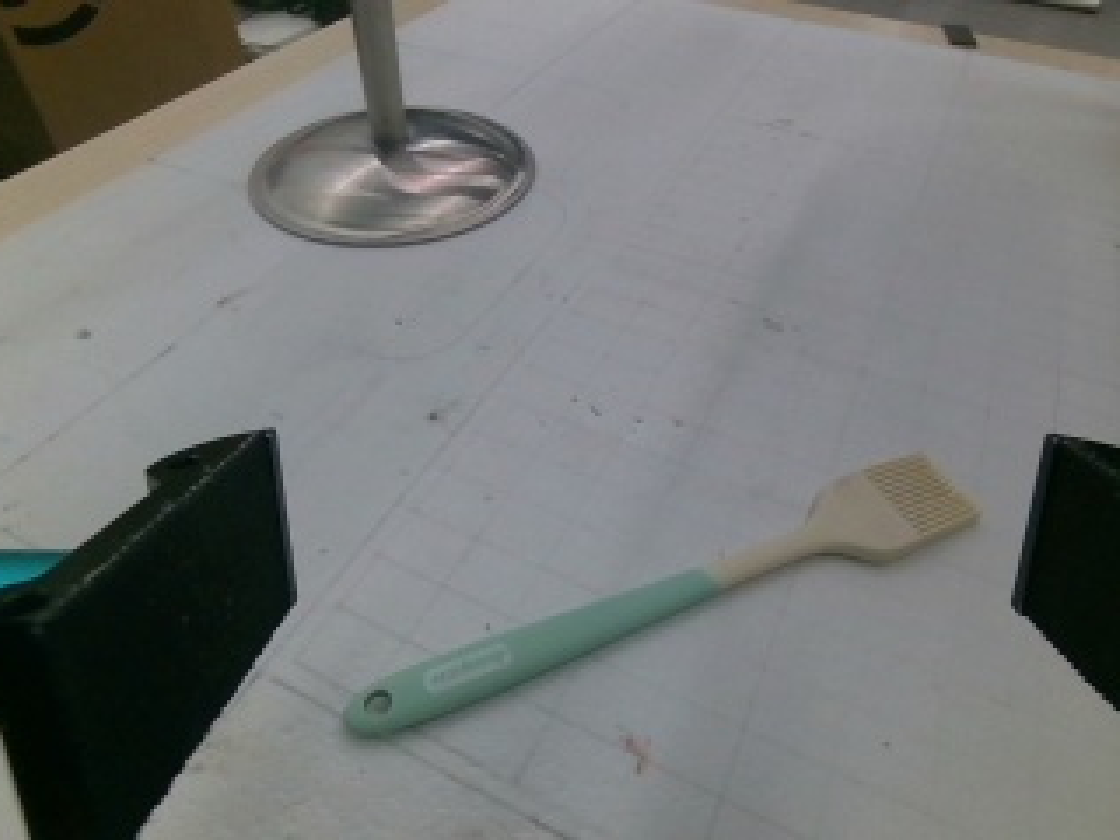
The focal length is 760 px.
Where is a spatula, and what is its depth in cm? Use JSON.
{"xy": [894, 505], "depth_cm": 25.0}
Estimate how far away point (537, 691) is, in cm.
20.7
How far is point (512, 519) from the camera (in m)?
0.25
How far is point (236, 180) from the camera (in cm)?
39.6
